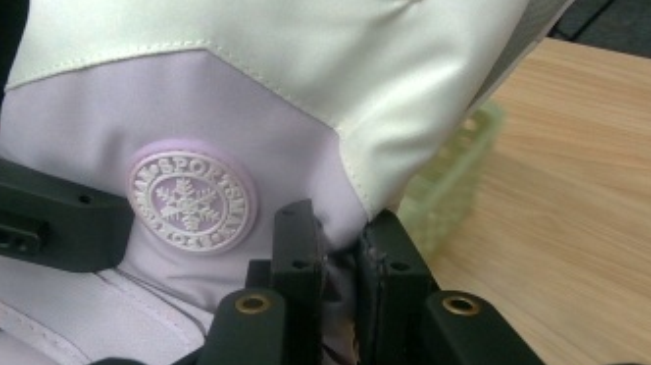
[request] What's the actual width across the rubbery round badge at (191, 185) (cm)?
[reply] 2.8 cm
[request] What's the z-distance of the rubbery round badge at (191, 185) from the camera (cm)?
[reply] 9.7 cm
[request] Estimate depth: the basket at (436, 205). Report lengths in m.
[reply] 0.237 m
